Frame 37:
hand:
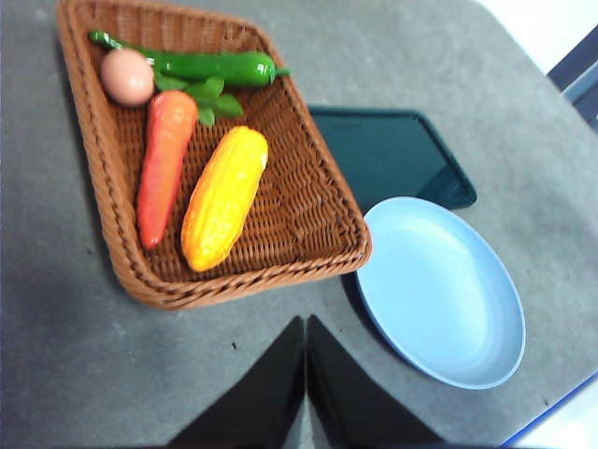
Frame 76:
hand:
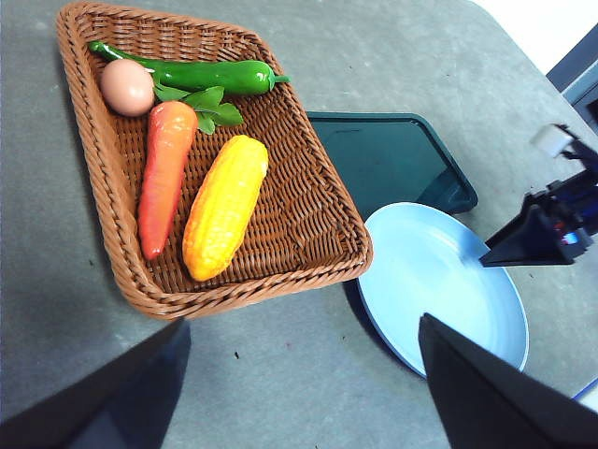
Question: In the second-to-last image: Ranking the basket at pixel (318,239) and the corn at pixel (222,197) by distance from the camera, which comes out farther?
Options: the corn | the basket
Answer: the basket

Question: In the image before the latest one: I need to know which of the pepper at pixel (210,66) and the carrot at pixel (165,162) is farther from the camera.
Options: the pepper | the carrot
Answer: the pepper

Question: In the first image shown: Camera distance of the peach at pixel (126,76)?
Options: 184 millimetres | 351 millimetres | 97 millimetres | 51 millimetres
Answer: 351 millimetres

